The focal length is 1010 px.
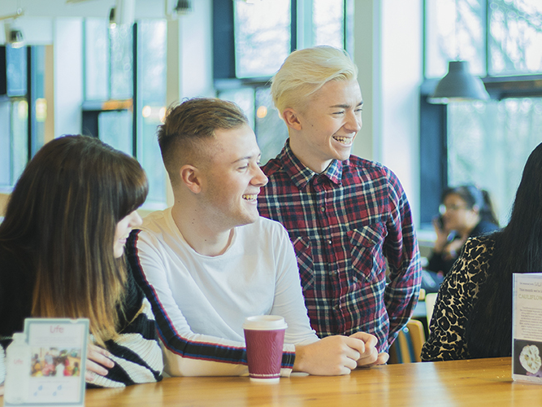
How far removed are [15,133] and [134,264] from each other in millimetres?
12954

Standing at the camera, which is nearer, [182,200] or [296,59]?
[182,200]

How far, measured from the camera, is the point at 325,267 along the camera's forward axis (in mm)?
2718

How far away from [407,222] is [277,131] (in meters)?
6.67

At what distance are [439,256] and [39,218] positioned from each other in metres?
4.50

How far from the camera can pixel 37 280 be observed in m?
1.84

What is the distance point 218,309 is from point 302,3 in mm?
7306

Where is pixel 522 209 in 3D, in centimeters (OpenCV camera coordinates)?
(62, 2, 245)

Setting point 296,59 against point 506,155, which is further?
point 506,155

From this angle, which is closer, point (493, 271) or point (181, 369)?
point (181, 369)

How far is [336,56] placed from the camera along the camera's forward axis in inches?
103

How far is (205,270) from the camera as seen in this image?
2169 mm

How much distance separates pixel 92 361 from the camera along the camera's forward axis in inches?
74.2

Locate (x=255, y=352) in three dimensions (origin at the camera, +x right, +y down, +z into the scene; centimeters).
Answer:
(-3, 28, 194)

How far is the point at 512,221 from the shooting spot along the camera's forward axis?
96.8 inches

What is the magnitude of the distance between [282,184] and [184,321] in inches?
29.8

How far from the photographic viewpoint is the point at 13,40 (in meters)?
10.2

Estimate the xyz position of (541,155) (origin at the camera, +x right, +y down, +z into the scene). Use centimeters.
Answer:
(67, -12, 243)

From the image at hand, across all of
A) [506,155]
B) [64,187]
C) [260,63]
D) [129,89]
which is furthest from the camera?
[129,89]

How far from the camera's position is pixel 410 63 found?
7970 millimetres

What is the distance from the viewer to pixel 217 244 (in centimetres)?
221

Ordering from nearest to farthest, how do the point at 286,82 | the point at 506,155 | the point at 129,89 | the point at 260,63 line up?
the point at 286,82, the point at 506,155, the point at 260,63, the point at 129,89

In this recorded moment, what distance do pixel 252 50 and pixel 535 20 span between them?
138 inches
